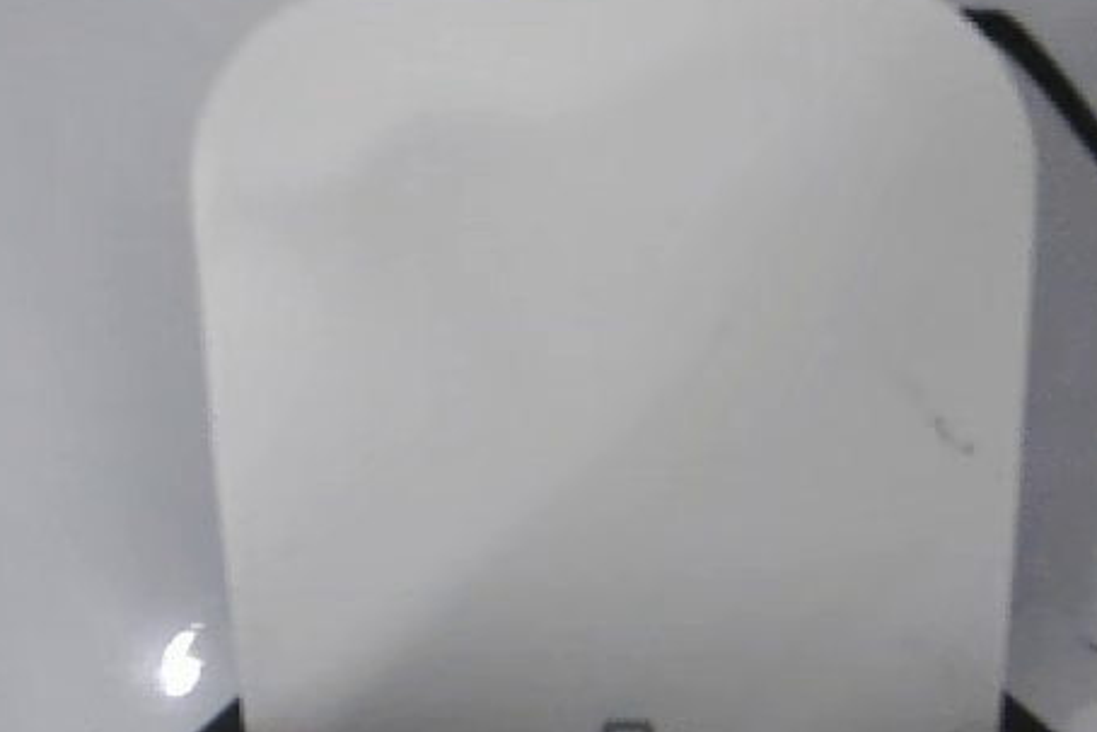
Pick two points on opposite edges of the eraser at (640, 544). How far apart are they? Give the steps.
True size: about 6.2 cm
Endpoints: (225, 544), (1013, 544)
Apparent size = 1013 - 225 = 788 px
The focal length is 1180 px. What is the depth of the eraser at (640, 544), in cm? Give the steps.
Depth = focal length * true size / apparent size = 1180 * 6.2 / 788 = 9.3 cm
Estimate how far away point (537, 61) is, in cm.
8.4
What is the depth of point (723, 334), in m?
0.088
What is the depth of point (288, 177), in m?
0.086
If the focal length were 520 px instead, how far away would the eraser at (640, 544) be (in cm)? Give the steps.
Depth = focal length * true size / apparent size = 520 * 6.2 / 788 = 4.1 cm
